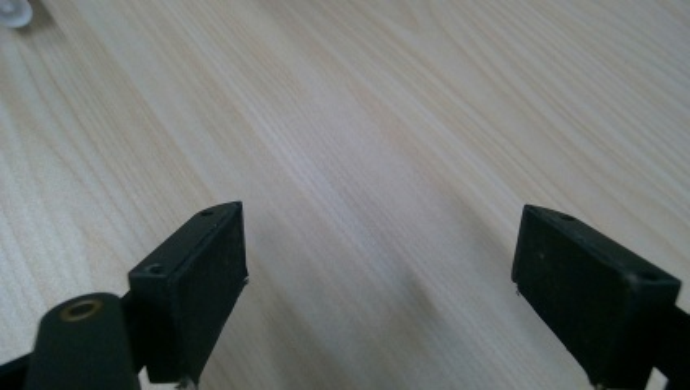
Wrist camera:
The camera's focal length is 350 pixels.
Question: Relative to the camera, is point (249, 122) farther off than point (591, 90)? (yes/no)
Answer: no

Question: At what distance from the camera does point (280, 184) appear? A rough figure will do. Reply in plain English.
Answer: I'd say 135 millimetres.

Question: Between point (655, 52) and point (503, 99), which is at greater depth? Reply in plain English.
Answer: That would be point (655, 52).

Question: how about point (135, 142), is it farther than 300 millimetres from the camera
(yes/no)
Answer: no

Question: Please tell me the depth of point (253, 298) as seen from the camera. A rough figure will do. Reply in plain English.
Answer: The camera is 117 millimetres from point (253, 298).

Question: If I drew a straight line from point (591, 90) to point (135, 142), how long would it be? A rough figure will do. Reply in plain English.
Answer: Roughly 224 millimetres.

